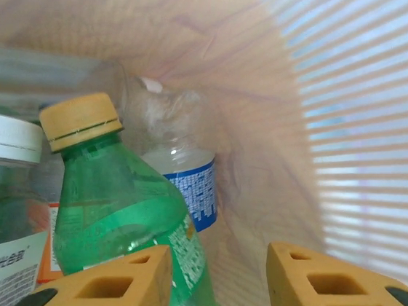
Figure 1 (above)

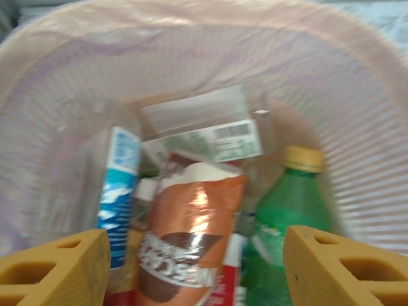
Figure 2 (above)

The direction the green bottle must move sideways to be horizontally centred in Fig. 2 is left.
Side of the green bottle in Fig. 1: left.
